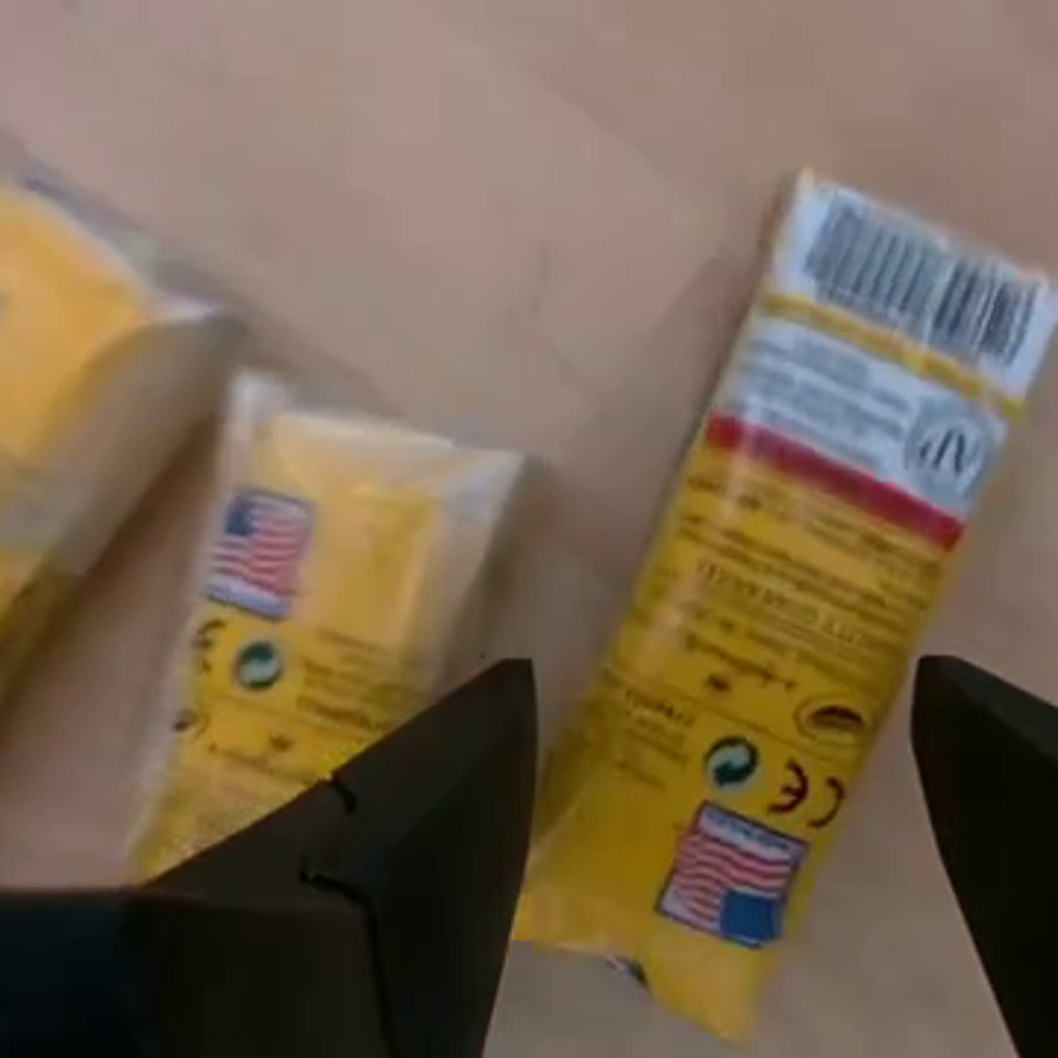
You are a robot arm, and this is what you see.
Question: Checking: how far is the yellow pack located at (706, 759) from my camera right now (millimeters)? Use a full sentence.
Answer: Measured from the camera, the yellow pack located at (706, 759) is 102 millimeters away.

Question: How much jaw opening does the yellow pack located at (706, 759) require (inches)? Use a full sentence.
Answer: The breadth of the yellow pack located at (706, 759) is about 1.2 inches.

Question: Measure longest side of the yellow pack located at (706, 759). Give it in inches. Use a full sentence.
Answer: The real-world length of the yellow pack located at (706, 759) comes to approximately 3.4 inches.

